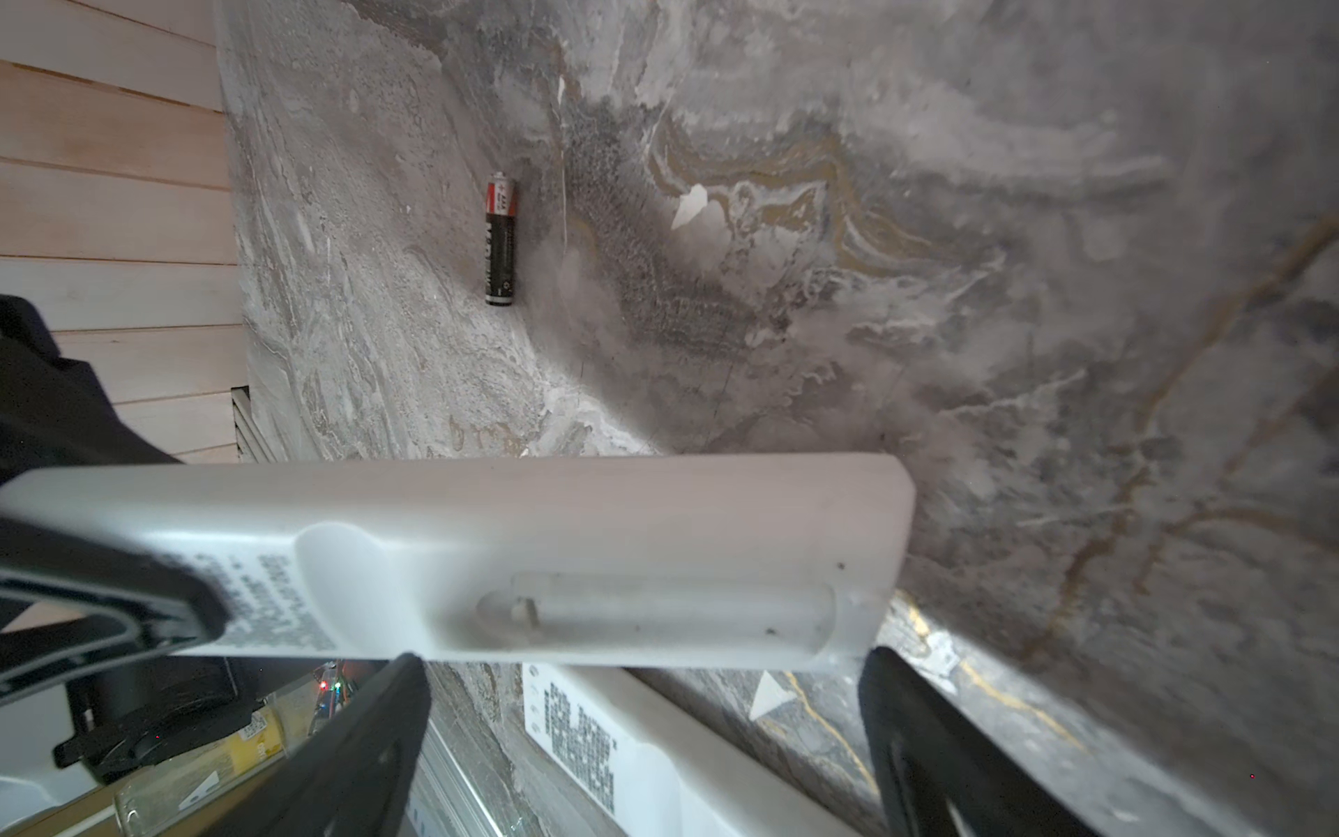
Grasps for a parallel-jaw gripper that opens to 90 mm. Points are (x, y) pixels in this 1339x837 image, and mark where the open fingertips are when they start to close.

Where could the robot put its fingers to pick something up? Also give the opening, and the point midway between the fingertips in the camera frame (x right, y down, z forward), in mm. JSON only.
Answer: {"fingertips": [[482, 243], [541, 255]], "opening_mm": 36, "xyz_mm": [-48, -57, 173]}

